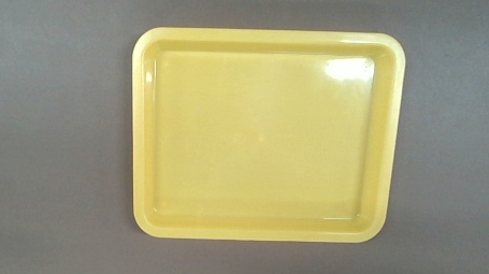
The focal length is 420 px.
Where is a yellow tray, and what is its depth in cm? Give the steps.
Pixel: (267, 128)
Opposite edges: (133, 131), (394, 138)
Span in the image = √((394 - 133)² + (138 - 131)²) = 261 px
Physical span ≈ 33.4 cm
Distance from the camera = focal length × physical span / span in the image = 420 × 33.4 / 261 = 53.7 cm
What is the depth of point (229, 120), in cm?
55.1
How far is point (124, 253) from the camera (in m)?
0.59
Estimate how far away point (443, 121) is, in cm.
54.7
